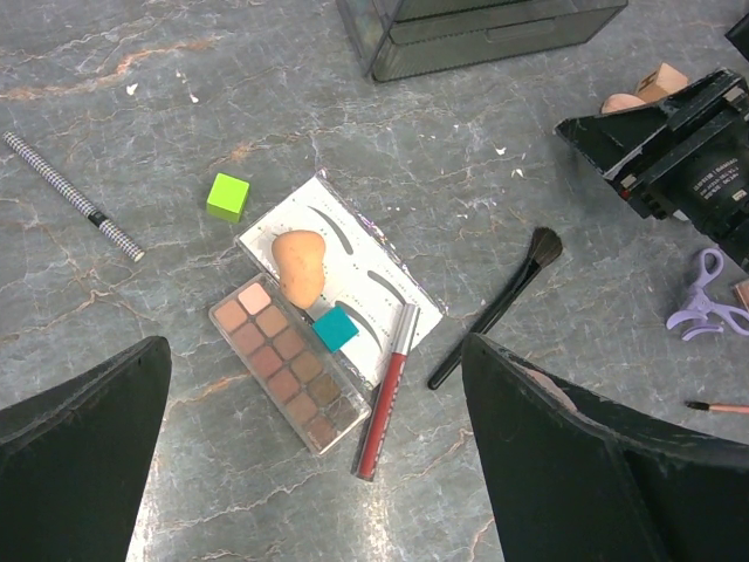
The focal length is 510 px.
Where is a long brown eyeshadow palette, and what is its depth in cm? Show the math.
Location: (300, 375)
Opposite edges: (237, 290), (346, 434)
Size in pixels = √((346 − 237)² + (434 − 290)²) = 181 px
True size ≈ 13.0 cm
Distance from the camera = focal length × true size / size in pixels = 510 × 13.0 / 181 = 36.6 cm
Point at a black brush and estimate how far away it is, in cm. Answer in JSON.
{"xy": [544, 251], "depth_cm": 42.5}
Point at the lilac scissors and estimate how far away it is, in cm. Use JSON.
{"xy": [700, 307], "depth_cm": 44.3}
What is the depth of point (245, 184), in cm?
36.6
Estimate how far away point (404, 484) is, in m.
0.368
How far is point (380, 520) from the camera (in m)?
0.359
